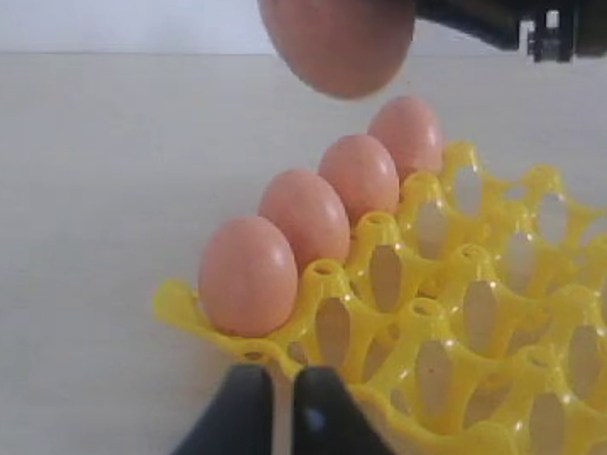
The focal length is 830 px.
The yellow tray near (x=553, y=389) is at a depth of 270 millimetres.
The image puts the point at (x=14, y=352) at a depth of 317 millimetres.
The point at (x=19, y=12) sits 554 millimetres from the camera.
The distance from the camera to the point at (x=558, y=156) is 480 millimetres.
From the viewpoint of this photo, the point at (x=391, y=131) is 371 millimetres away.
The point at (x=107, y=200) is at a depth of 411 millimetres.
